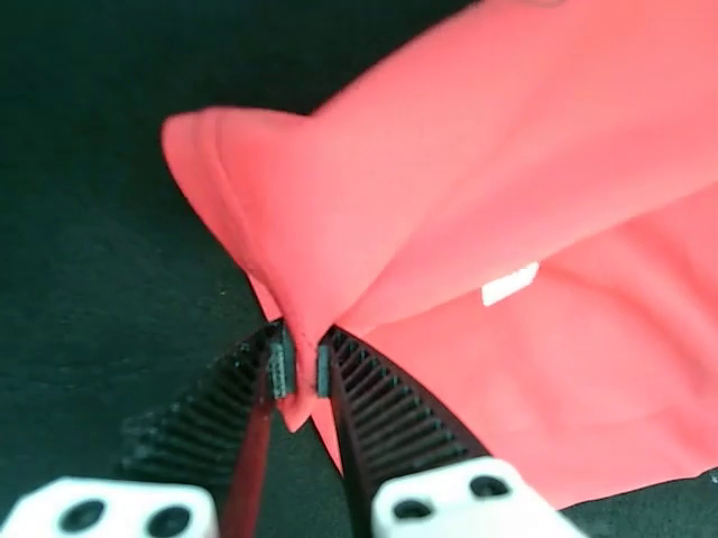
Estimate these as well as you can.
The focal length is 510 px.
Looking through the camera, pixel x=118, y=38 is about 0.142 m away.
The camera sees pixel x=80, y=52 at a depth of 0.143 m.
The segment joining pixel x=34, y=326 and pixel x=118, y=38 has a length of 0.096 m.
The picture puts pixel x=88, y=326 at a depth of 0.169 m.
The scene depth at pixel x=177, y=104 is 0.147 m.
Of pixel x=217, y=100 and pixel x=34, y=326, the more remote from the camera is pixel x=34, y=326.
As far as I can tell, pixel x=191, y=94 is 0.146 m from the camera.
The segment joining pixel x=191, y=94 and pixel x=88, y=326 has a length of 0.083 m.
